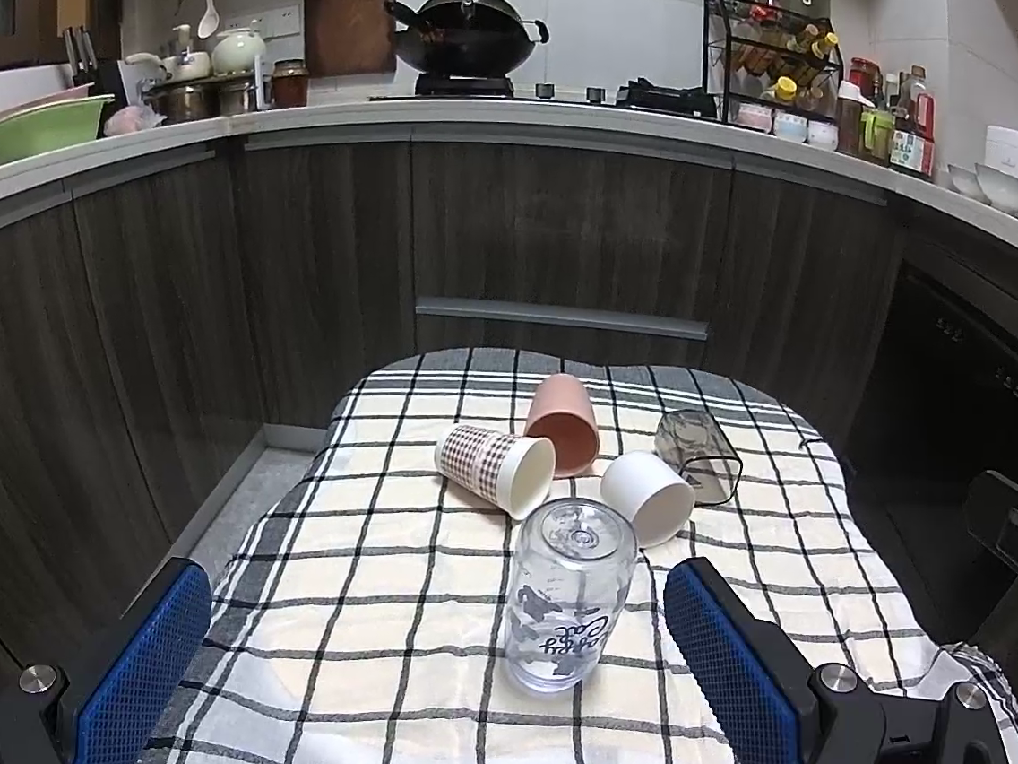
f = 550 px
A person stands in front of the camera, facing it. Which of their hands, right or left, is farther from the checked cloth near (355,605)? left
Which edge of the image, left or right, should be trimmed inward to remove the checked paper cup near (496,469) while keeping the white cup near (651,498)? left
Would pushing the checked paper cup near (496,469) to the right, as seen from the camera, move it toward the white cup near (651,498)? yes
